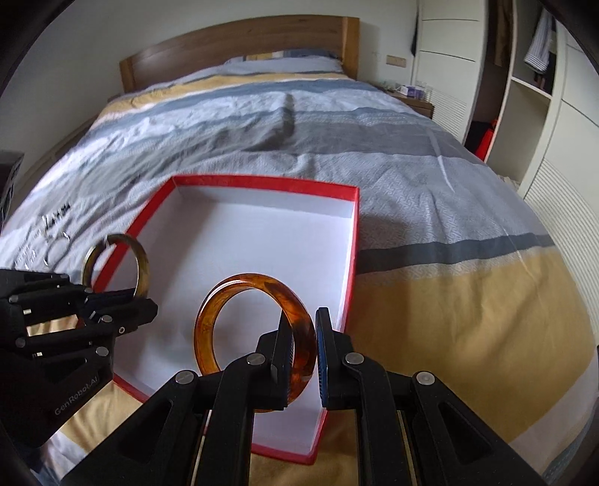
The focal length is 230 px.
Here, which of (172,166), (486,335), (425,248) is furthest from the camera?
(172,166)

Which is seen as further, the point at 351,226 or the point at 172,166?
the point at 172,166

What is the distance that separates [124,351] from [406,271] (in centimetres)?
24.9

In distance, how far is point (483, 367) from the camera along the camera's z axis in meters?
0.119

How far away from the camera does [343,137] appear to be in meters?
0.348

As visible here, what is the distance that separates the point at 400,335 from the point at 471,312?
2.78 inches

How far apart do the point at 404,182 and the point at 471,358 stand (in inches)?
8.35

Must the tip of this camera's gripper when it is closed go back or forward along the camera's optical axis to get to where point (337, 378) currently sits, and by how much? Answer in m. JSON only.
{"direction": "back", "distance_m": 0.060}

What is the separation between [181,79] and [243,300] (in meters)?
1.574

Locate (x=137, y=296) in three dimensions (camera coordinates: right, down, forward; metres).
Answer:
(-0.115, 0.029, 0.126)

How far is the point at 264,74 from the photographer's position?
989 mm

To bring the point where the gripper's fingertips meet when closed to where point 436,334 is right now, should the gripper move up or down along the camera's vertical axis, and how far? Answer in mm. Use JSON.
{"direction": "down", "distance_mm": 22}

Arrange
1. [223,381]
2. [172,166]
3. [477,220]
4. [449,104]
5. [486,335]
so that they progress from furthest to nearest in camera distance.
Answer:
[449,104]
[172,166]
[477,220]
[486,335]
[223,381]

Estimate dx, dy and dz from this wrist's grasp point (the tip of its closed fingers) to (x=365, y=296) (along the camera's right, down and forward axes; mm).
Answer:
(44, -6, 37)

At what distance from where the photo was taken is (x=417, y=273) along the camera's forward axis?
0.174 meters

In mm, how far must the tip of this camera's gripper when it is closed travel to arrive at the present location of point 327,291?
48

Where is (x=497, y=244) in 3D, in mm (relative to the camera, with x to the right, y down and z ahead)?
(213, -12, 189)

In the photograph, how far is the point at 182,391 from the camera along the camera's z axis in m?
0.056

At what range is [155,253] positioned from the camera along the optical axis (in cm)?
20.1

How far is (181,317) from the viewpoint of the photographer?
0.163 meters

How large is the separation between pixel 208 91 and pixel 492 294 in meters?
1.244

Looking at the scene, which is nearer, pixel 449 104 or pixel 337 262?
pixel 337 262

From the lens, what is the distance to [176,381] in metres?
0.059

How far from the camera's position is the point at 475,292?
159mm

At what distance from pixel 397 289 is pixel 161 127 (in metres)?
0.721

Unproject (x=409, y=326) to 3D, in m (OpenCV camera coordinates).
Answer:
(0.075, 0.052, 0.149)
